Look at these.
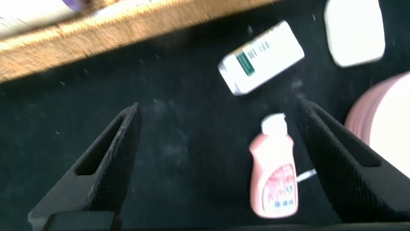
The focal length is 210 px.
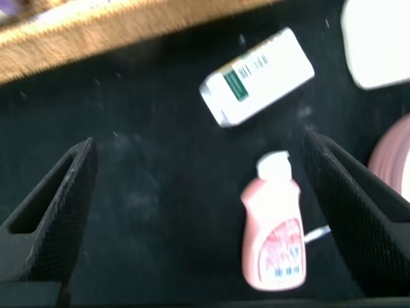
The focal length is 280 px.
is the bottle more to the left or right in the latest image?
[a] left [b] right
[b]
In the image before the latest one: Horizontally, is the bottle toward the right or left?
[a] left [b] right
[b]
